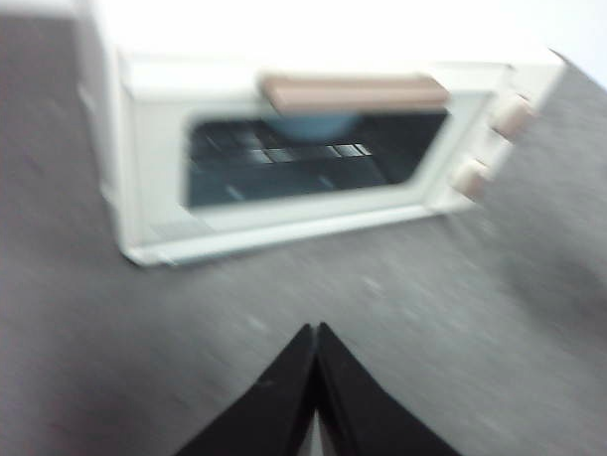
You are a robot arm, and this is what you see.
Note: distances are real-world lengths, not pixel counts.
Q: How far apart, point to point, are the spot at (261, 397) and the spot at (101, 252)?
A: Roughly 13.9in
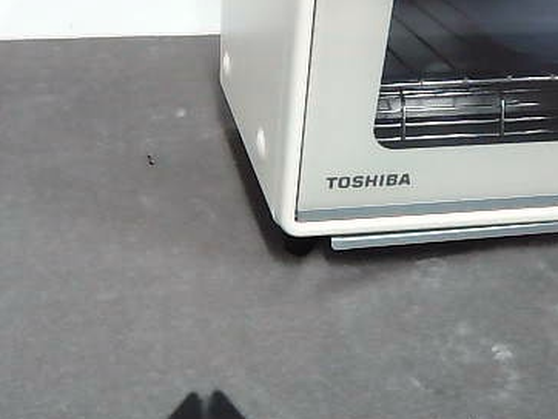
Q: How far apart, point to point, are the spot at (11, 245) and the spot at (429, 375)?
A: Roughly 9.1in
